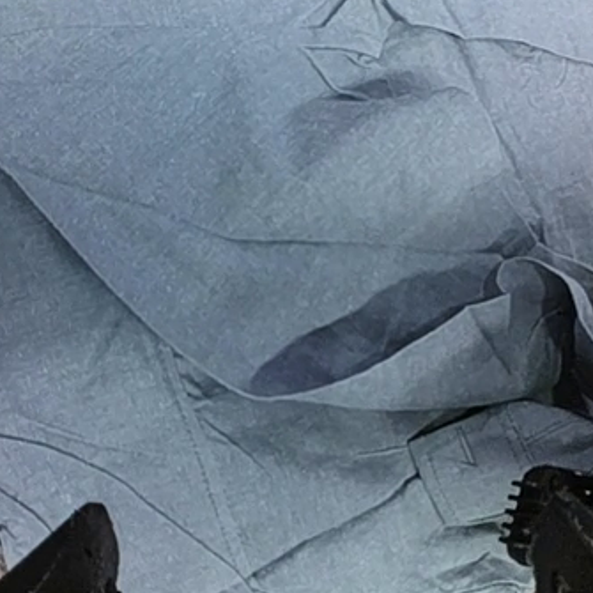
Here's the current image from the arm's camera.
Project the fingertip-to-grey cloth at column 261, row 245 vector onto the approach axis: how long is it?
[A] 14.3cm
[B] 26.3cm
A
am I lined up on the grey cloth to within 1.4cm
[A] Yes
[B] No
B
